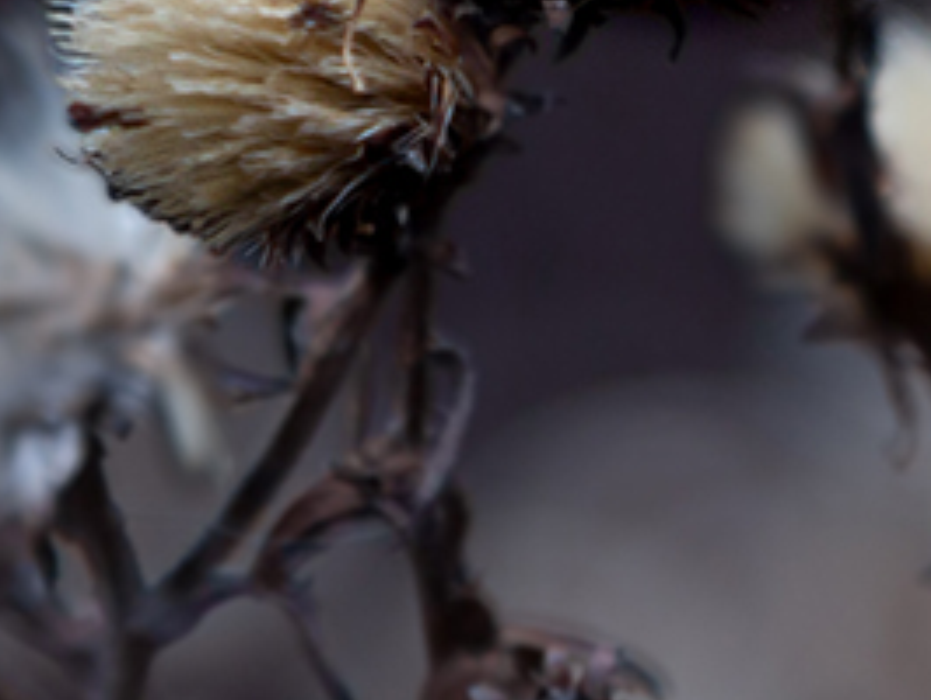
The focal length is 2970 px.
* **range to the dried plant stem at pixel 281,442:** 10.3 cm
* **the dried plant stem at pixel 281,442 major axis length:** 1.5 cm
